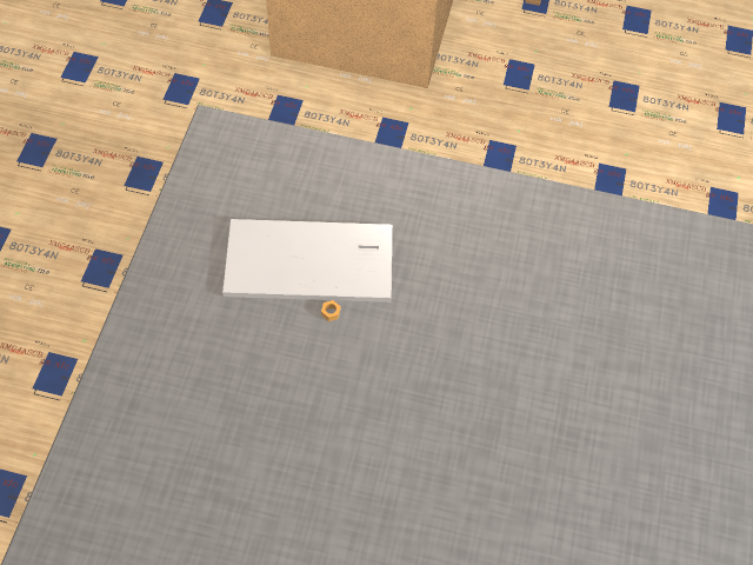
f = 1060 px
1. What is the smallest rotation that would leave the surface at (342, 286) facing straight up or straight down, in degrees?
0°
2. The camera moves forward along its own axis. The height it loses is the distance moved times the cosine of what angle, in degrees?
30°
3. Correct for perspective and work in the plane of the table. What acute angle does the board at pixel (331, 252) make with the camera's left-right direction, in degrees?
1°
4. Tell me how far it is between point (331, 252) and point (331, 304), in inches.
2.2 in
